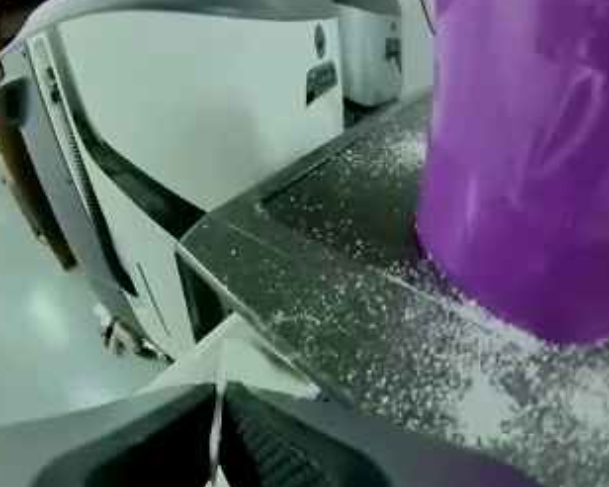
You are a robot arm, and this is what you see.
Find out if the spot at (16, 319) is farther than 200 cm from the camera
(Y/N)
N

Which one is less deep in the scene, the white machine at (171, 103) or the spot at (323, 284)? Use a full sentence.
Of the white machine at (171, 103) and the spot at (323, 284), the camera is closer to the spot at (323, 284).

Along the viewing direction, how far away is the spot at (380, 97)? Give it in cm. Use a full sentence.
The spot at (380, 97) sits 96.9 cm from the camera.

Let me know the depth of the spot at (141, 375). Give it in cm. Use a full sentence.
The spot at (141, 375) has a depth from the camera of 83.4 cm.

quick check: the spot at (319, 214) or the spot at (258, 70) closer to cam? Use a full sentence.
Between the spot at (319, 214) and the spot at (258, 70), the one closer to the camera is the spot at (319, 214).

